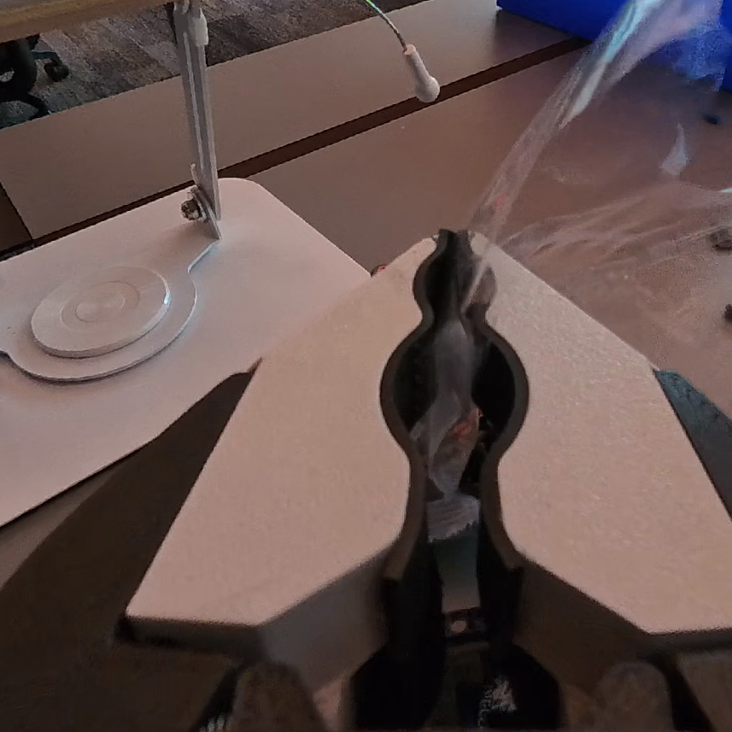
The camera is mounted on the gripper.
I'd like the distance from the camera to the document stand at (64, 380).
Approximately 32.2 cm.
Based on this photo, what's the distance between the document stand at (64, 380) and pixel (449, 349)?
My estimate is 25.1 cm.
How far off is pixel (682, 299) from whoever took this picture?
Around 19.0 cm.
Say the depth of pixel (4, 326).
35.2 cm or so.
